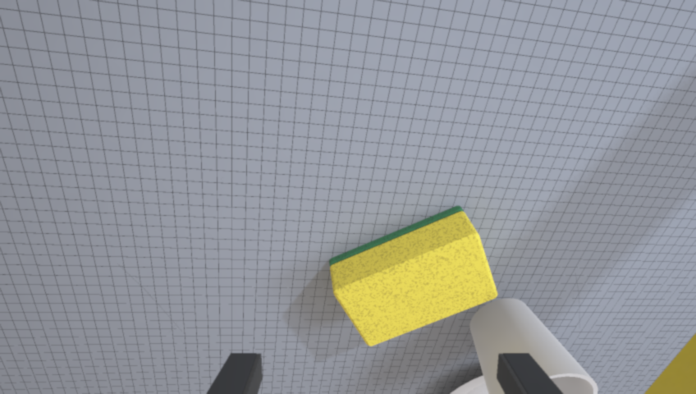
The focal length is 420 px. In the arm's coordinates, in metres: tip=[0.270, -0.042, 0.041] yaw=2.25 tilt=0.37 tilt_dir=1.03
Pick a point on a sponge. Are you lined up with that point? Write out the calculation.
Sponge: at (413, 277)
Where the gripper would land: (334, 161)
Offset right in the picture ≈ 0.046 m
Offset up in the picture ≈ -0.068 m
Picture right, in the arm's axes = (cos(yaw), sin(yaw)) = (cos(2.25), sin(2.25)) = (-0.628, 0.778)
Picture up, in the arm's axes = (-sin(yaw), cos(yaw)) = (-0.778, -0.628)
Move = offset right × picture right + offset up × picture up = 0.046 × (-0.628, 0.778) + (-0.068) × (-0.778, -0.628) = (0.024, 0.078) m
New position = tip + move = (0.270, -0.042) + (0.024, 0.078) = (0.294, 0.036) m
Length of the move = √(0.024² + 0.078²) = 0.082 m
Lined up (within 0.02 m)? 0.082 ≥ 0.02, so no
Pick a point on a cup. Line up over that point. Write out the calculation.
Cup: at (524, 336)
Where the gripper would land: (334, 161)
Offset right in the picture ≈ 0.130 m
Offset up in the picture ≈ -0.128 m
Picture right, in the arm's axes = (cos(yaw), sin(yaw)) = (cos(2.25), sin(2.25)) = (-0.628, 0.778)
Picture up, in the arm's axes = (-sin(yaw), cos(yaw)) = (-0.778, -0.628)
Move = offset right × picture right + offset up × picture up = 0.130 × (-0.628, 0.778) + (-0.128) × (-0.778, -0.628) = (0.018, 0.182) m
New position = tip + move = (0.270, -0.042) + (0.018, 0.182) = (0.288, 0.140) m
Length of the move = √(0.018² + 0.182²) = 0.183 m
Lined up to begin with (within 0.02 m)? 0.183 ≥ 0.02, so no
